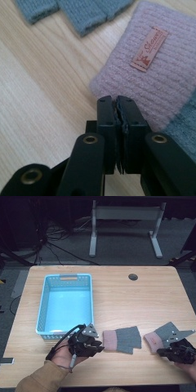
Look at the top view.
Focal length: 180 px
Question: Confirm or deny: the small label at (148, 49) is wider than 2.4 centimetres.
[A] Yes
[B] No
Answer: [B]

